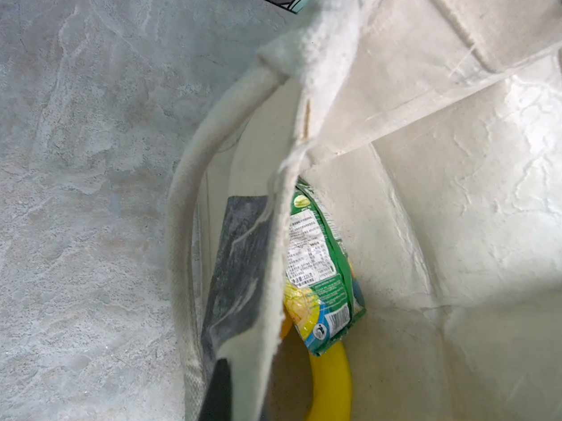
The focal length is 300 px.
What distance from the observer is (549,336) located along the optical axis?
0.239 meters

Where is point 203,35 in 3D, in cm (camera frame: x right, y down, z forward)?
(-10.9, -22.7, 39.7)

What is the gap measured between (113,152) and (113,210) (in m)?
0.061

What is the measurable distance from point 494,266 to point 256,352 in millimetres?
248

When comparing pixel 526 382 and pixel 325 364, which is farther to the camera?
pixel 325 364

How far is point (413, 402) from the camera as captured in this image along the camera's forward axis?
27.6 cm

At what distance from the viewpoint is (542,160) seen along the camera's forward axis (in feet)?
0.703

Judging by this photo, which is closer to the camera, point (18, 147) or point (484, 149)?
point (484, 149)

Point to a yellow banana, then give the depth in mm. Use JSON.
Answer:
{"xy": [331, 393], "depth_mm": 295}

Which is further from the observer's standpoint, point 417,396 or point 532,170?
point 417,396

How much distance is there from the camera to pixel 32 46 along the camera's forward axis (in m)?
0.281

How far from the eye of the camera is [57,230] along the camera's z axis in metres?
0.258

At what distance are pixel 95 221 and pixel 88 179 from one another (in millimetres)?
42

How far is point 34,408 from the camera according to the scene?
0.224 metres

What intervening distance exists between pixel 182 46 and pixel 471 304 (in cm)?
40.5

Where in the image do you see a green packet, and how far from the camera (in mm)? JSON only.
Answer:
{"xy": [317, 260], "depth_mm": 288}

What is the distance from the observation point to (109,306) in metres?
0.268

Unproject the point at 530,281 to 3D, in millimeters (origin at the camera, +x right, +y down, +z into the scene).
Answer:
(172, 46, 249)

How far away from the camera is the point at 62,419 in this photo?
0.233m
